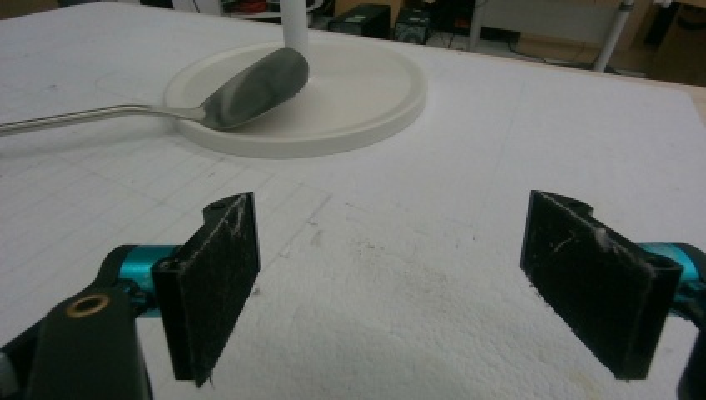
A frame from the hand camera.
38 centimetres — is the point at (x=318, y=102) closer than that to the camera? yes
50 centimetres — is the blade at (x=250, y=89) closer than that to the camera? yes
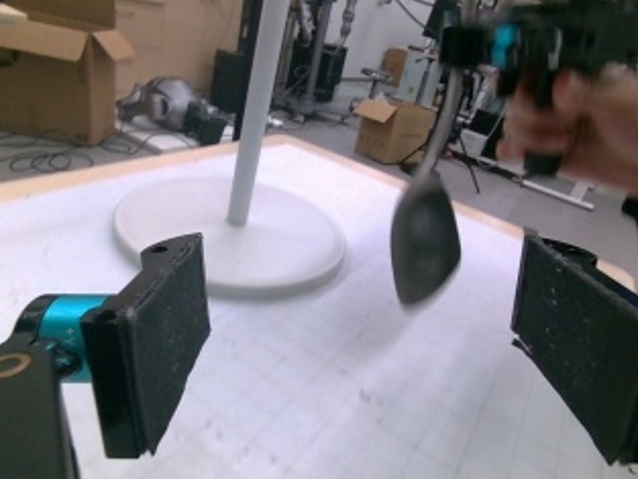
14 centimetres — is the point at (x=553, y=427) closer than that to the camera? no
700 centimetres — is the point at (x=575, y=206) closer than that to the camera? yes
